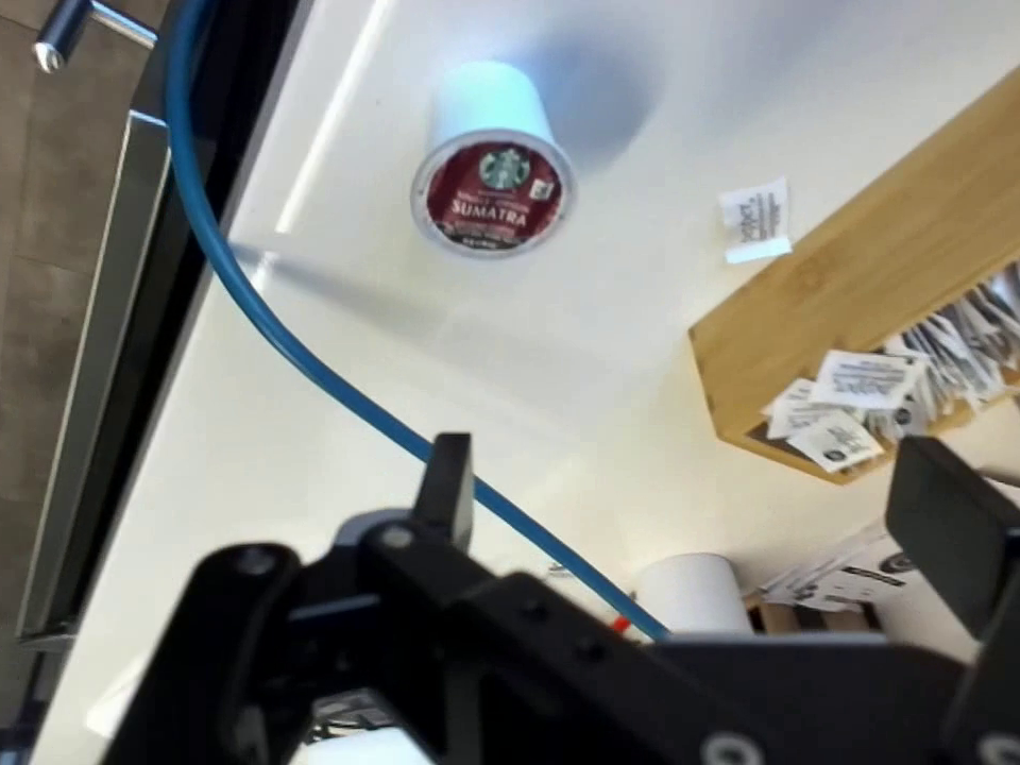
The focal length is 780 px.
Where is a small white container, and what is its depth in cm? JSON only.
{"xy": [493, 189], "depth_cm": 21.3}
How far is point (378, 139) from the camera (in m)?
0.26
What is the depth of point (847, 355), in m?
0.29
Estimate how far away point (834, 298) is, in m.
0.30
